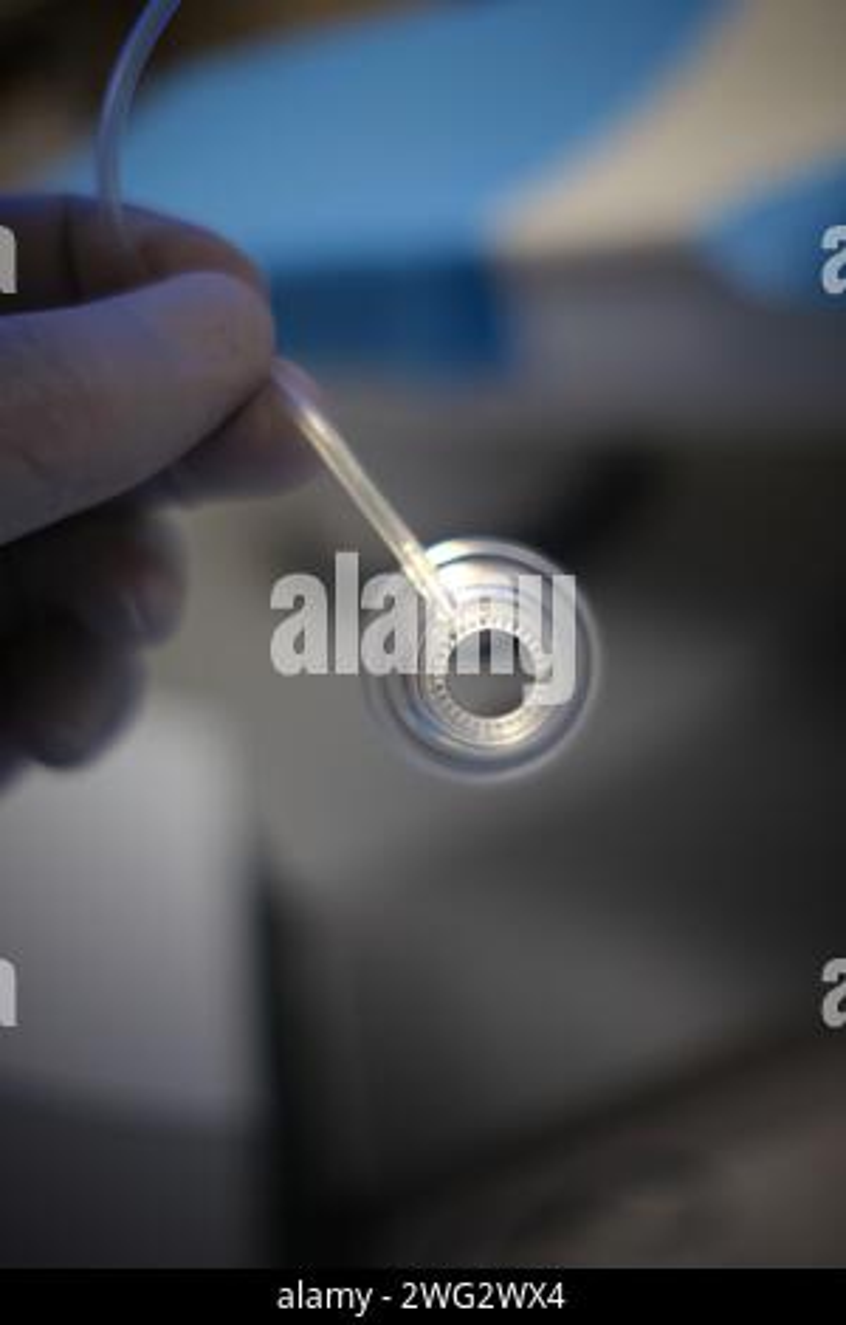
camera range to the suction ring device near 494,663: 7 in
range to pixel 520,559: 7 in
pixel 754,830 depth (from camera): 7 in
pixel 446,613 distance from viewpoint: 7 in
pixel 458,370 camera range: 8 in
